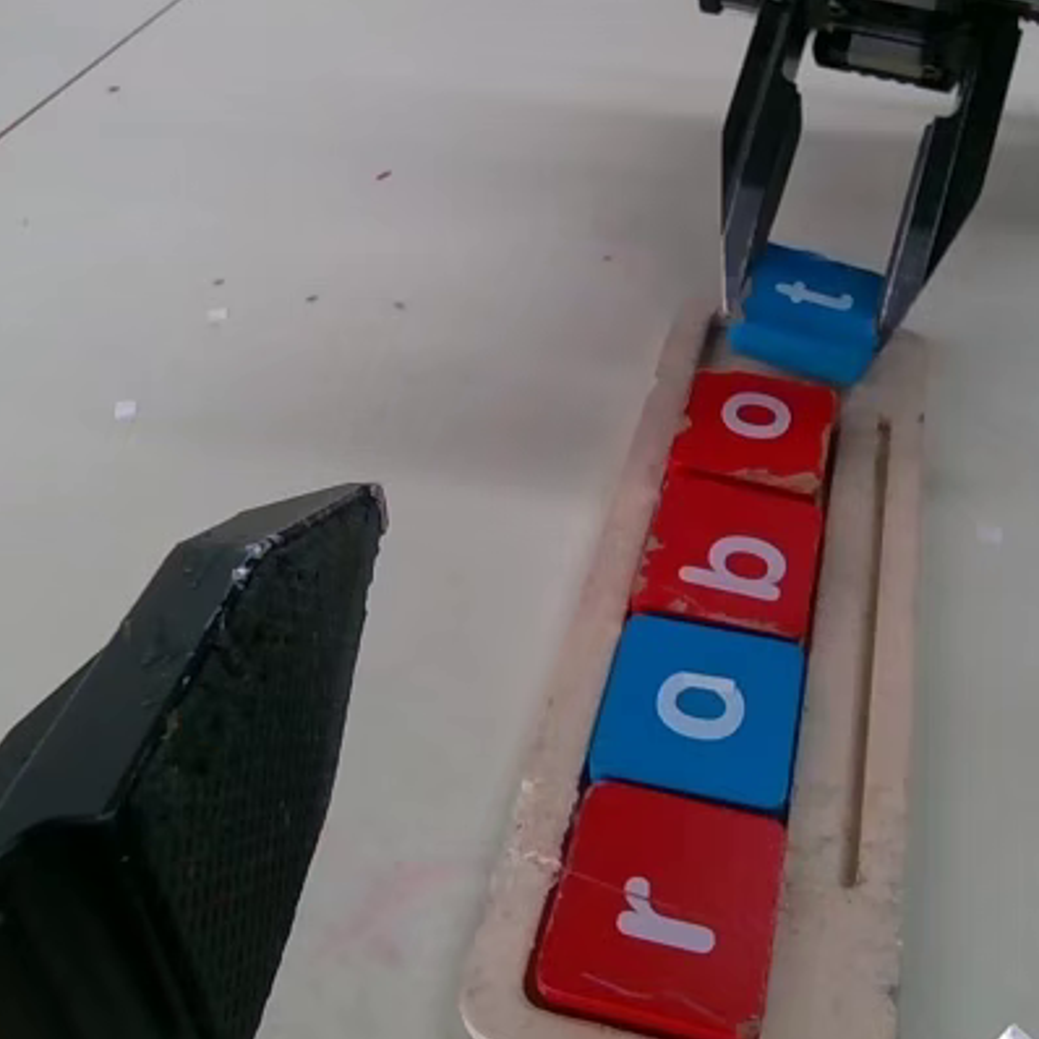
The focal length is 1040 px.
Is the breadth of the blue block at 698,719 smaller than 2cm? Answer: no
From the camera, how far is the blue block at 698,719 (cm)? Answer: The camera is 16.6cm from the blue block at 698,719.
